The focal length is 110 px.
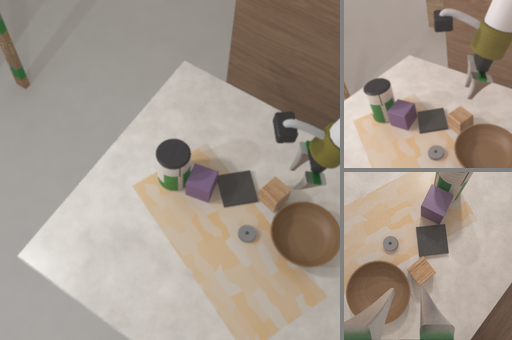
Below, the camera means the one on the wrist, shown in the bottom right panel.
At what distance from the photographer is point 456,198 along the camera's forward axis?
285 mm

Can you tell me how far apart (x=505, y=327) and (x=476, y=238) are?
491mm

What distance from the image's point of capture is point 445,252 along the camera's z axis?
0.284m

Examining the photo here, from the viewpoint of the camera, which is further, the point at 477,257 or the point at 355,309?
the point at 477,257

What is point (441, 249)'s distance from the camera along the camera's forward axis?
284mm

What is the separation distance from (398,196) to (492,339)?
719 millimetres

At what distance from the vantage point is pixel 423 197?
0.292 metres

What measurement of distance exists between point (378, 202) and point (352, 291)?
0.231 metres

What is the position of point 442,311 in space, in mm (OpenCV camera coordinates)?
(38, 145, 286)

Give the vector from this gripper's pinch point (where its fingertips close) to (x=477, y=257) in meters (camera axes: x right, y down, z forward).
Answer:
(0.159, -0.043, 0.149)

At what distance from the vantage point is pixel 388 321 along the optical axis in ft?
0.794

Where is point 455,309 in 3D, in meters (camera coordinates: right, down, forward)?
(0.071, 0.141, 0.289)

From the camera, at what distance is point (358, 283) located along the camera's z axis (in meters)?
0.257

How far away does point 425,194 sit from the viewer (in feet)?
0.961

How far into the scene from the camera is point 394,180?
11.34 inches

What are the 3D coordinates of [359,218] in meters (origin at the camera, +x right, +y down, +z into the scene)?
(-0.179, -0.100, 0.278)

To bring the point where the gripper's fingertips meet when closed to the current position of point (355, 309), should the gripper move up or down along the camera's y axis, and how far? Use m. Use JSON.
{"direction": "down", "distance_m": 0.074}

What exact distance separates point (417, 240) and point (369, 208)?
15.1 cm

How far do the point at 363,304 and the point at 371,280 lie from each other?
0.059 metres

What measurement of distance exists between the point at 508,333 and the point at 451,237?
52.4 centimetres

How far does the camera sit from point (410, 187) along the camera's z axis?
0.953 feet
